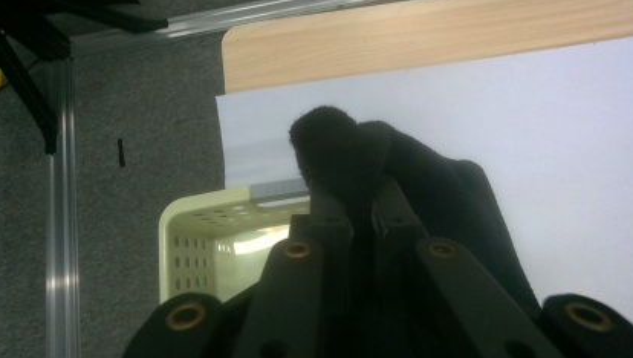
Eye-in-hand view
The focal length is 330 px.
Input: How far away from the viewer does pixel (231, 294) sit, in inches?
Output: ~11.6 in.
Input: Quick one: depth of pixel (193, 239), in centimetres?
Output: ~26.8 cm.
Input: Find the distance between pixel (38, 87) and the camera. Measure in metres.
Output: ~1.121 m.
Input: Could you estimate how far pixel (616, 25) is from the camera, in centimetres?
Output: ~37.2 cm.
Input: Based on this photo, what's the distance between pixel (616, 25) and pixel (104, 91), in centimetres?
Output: ~130.0 cm.
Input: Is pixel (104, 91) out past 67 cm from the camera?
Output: Yes.
